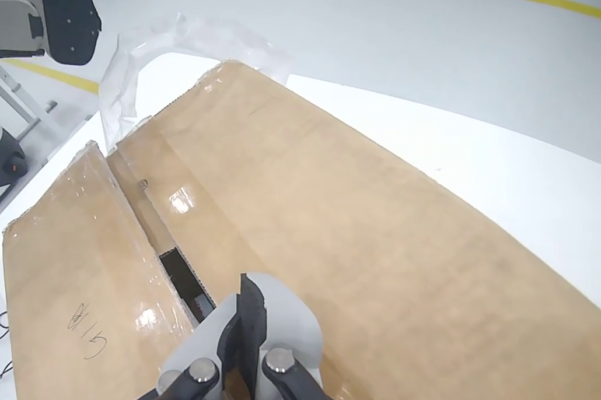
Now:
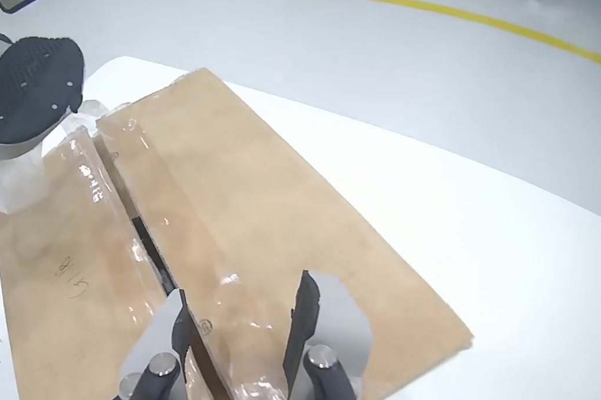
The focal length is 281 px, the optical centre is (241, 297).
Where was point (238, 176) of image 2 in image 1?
[284, 191]
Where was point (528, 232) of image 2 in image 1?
out of view
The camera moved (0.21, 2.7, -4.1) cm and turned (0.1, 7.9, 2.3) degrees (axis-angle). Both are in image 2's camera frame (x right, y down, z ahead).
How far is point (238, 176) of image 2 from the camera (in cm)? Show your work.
Match in image 1: (284, 191)
Lens distortion: small
Corrected for the turn = (284, 191) rotated by (-0.1, -7.9, -2.3) degrees = (241, 192)
Disparity in y = 192 − 176 = 16 px
Pixels from centre = 192 − 297 = -105 px
Depth = (focal length × move down − pixels from centre × move ahead) ÷ disparity = (281 × 2.7 − (-105) × (-4.1)) ÷ 16 = (758.7 − 430.5) ÷ 16 = 328.2 ÷ 16 = 20.5 cm
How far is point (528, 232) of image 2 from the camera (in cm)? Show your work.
Match in image 1: out of view, so can't triangulate
Estimated depth ≈ 28.8 cm
